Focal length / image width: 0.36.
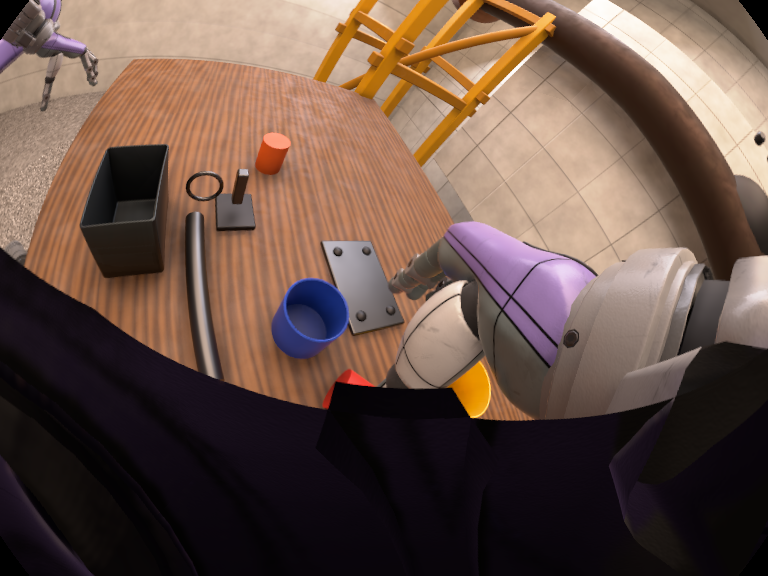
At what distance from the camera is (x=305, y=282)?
0.303 meters

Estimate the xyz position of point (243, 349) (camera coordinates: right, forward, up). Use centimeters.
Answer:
(-16.4, 28.8, -7.2)

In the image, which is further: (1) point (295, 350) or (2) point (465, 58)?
(2) point (465, 58)

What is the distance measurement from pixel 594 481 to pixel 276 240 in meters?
0.418

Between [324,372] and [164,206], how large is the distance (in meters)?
0.300

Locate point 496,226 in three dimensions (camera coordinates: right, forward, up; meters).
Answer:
(0.588, 1.335, 0.322)

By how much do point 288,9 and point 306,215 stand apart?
6.666 feet

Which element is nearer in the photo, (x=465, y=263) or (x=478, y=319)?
(x=478, y=319)

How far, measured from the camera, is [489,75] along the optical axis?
0.919 m

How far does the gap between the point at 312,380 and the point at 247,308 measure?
121 millimetres

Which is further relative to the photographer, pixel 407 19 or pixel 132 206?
pixel 407 19

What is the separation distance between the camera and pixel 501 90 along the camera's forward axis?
1.149 m

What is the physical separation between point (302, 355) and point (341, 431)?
1.027 feet

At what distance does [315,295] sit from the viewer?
0.335m

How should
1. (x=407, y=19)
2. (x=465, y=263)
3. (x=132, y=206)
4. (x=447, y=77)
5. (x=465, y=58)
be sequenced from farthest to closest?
(x=447, y=77) → (x=465, y=58) → (x=407, y=19) → (x=132, y=206) → (x=465, y=263)

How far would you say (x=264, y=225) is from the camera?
0.383m

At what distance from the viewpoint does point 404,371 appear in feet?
0.336

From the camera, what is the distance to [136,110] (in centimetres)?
31.5

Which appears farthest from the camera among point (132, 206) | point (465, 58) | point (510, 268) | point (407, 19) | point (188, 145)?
point (465, 58)

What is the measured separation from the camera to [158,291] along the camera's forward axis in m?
0.253

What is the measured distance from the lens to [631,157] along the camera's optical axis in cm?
73.5

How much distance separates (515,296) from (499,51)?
2.516 meters

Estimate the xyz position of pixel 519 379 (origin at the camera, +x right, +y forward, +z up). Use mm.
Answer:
(34, 60, -23)
